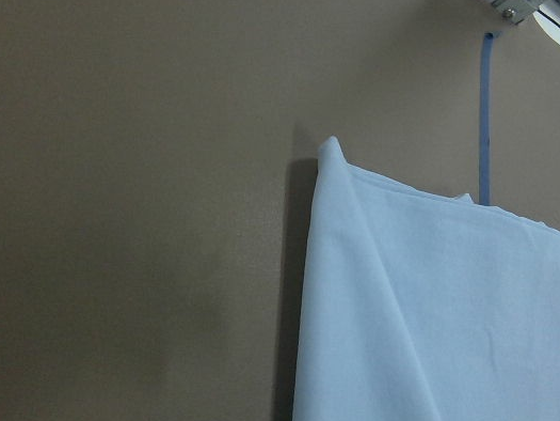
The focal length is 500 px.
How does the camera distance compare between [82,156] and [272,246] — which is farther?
[272,246]

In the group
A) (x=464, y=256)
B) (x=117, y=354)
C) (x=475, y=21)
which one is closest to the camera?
(x=117, y=354)

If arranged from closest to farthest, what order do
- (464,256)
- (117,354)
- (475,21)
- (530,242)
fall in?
1. (117,354)
2. (464,256)
3. (530,242)
4. (475,21)

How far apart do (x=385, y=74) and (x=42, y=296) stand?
0.782 ft

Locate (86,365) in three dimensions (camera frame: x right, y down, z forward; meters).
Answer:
(-0.072, 0.058, 0.189)

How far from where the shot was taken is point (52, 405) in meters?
0.180

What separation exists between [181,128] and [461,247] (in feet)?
0.604

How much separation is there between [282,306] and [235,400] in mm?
46

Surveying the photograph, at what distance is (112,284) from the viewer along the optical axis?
0.660 ft

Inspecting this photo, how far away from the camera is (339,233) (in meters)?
0.261

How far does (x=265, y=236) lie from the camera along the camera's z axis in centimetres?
24.1

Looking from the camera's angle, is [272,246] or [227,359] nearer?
[227,359]

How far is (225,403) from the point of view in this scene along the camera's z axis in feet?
0.686

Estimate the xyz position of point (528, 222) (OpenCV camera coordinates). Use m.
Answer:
(0.175, 0.009, 0.344)

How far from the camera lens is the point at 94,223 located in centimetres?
20.5

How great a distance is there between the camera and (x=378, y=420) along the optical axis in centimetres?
24.1

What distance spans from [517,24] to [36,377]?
0.436 meters

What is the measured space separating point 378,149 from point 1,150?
0.196 m

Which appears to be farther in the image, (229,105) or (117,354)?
(229,105)

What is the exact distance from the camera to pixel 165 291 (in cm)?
21.1

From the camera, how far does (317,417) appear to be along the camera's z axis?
0.226m

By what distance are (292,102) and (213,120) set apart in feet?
0.168

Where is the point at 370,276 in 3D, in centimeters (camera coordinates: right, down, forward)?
(4.8, 3.5, 26.3)
